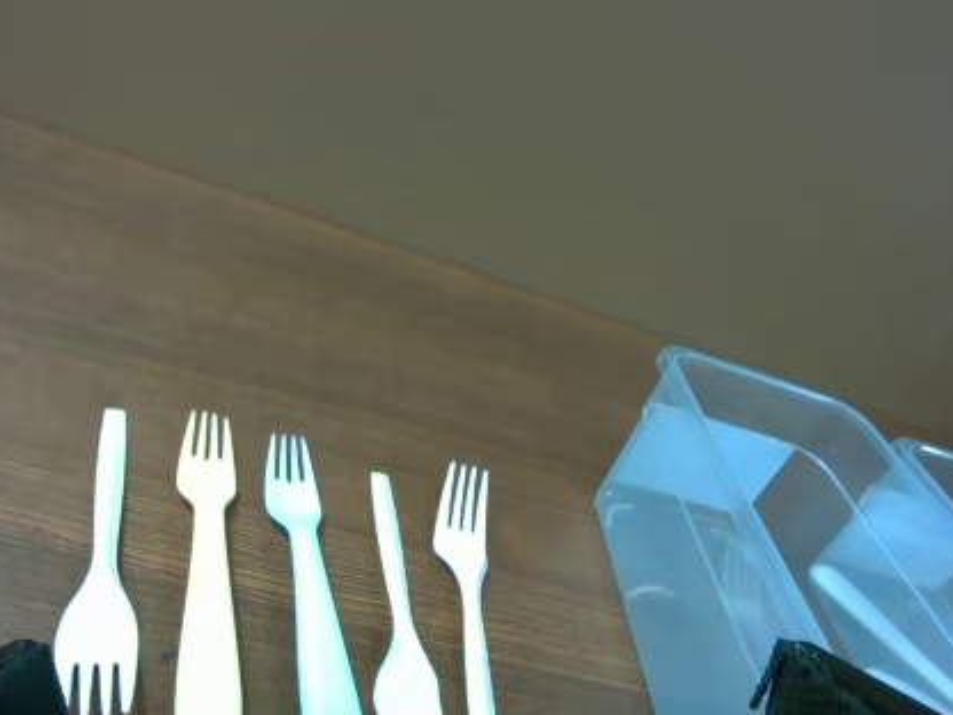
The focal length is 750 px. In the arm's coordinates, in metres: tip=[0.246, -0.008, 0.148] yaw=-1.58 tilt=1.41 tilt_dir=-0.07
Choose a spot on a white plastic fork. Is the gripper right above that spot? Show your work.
White plastic fork: pixel (99, 619)
Spot straight below the gripper: below the image
Offset right in the image: about -0.061 m
Offset up in the image: about 0.112 m
Image right, in the arm's axes = (cos(yaw), sin(yaw)) = (cos(-1.58), sin(-1.58)) = (-0.009, -1.000)
Image up, in the arm's axes = (-sin(yaw), cos(yaw)) = (1.000, -0.009)
Move = offset right * image right + offset up * image up = -0.061 * (-0.009, -1.000) + 0.112 * (1.000, -0.009) = (0.113, 0.060) m
Target = tip + move = (0.246, -0.008) + (0.113, 0.060) = (0.359, 0.052) m
Length of the move = sqrt(0.113^2 + 0.060^2) = 0.128 m
Lined up (within 0.02 m)? 0.128 >= 0.02, so no
